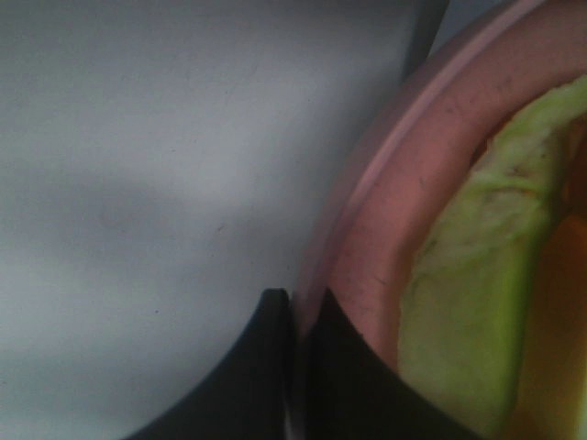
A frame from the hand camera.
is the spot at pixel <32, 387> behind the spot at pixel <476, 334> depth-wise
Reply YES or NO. YES
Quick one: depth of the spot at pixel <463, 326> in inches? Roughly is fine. 5 inches
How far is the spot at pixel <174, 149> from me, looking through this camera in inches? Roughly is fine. 7 inches
